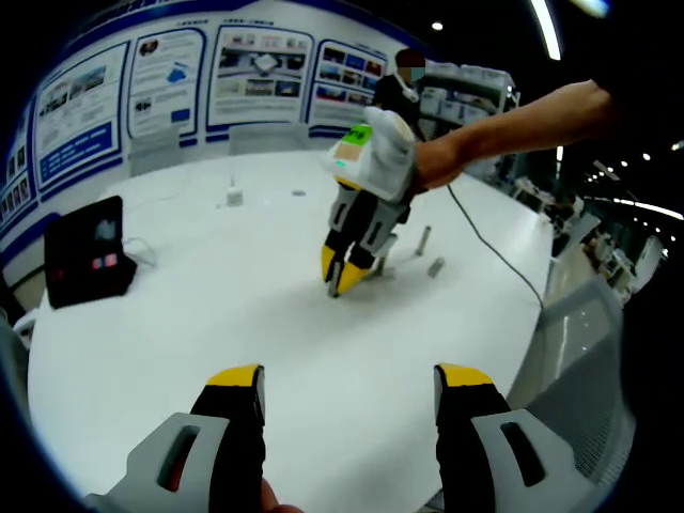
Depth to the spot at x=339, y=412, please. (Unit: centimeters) 17.6 centimeters
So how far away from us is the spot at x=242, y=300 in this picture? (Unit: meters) 0.261 meters
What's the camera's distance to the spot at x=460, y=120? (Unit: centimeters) 199.5 centimeters
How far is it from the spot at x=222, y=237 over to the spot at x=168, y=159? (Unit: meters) 1.606 meters
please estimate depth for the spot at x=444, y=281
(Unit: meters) 0.360 meters
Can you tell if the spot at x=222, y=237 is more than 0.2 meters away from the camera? Yes
